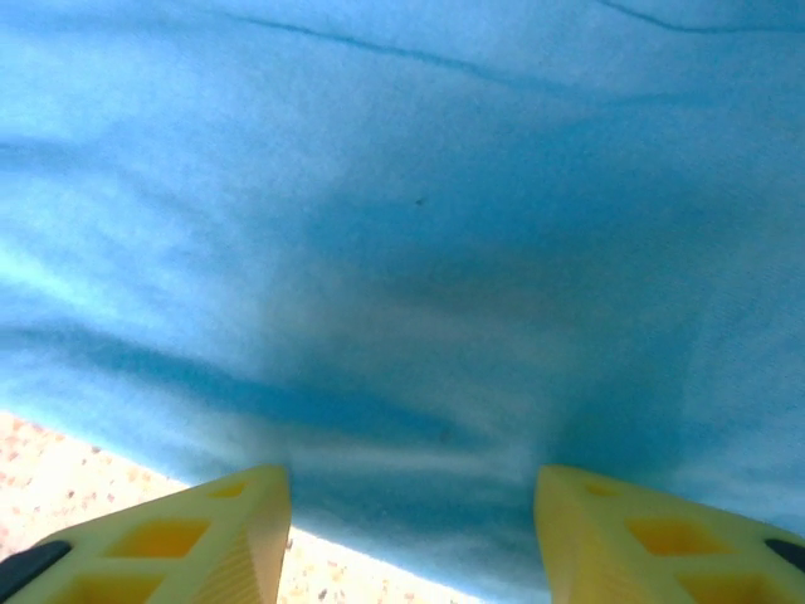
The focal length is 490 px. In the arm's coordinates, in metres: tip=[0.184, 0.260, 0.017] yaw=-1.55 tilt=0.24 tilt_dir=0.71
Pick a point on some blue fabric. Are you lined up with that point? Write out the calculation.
Blue fabric: at (415, 252)
Where the gripper would land: (417, 466)
Offset right in the image ≈ 0.001 m
Offset up in the image ≈ 0.044 m
Image right, in the arm's axes = (cos(yaw), sin(yaw)) = (cos(-1.55), sin(-1.55)) = (0.021, -1.000)
Image up, in the arm's axes = (-sin(yaw), cos(yaw)) = (1.000, 0.021)
Move = offset right * image right + offset up * image up = 0.001 * (0.021, -1.000) + 0.044 * (1.000, 0.021) = (0.044, 0.000) m
Target = tip + move = (0.184, 0.260) + (0.044, 0.000) = (0.228, 0.260) m
Length of the move = sqrt(0.044^2 + 0.000^2) = 0.044 m
Lined up (within 0.02 m)? 0.044 >= 0.02, so no
